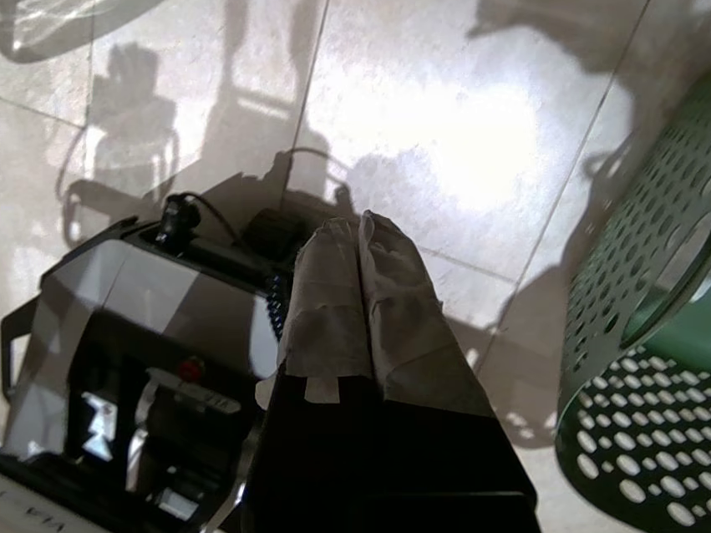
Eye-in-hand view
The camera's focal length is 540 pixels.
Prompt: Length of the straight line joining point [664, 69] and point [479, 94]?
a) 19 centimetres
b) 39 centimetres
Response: a

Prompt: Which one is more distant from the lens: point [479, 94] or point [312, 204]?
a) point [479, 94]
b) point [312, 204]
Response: b

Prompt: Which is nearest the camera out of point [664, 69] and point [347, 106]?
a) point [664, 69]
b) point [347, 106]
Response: a

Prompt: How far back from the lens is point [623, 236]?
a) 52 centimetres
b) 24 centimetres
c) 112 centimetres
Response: a

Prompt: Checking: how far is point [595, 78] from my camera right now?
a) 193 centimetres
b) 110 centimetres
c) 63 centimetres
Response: c

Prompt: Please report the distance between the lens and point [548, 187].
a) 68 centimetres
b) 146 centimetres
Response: a

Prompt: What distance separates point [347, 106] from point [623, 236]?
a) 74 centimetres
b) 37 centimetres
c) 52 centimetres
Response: b

